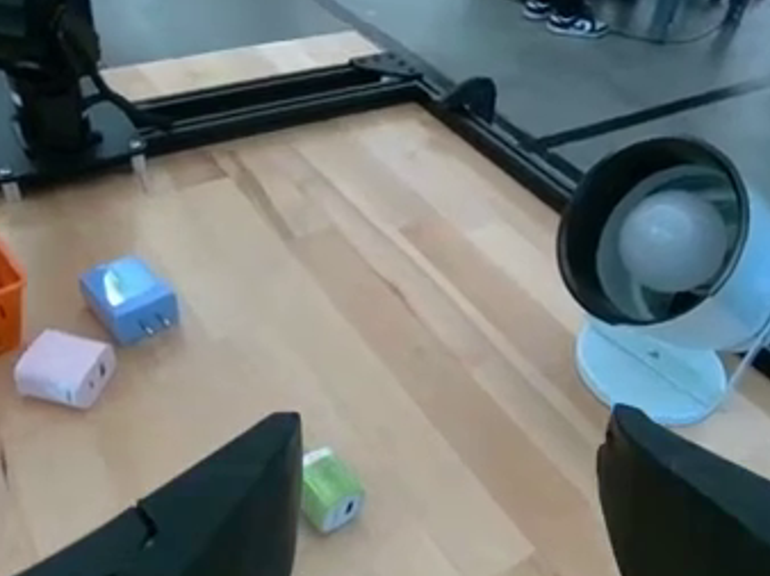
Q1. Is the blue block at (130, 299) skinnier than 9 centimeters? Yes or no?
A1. Yes

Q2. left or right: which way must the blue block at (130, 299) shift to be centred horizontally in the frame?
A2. Right

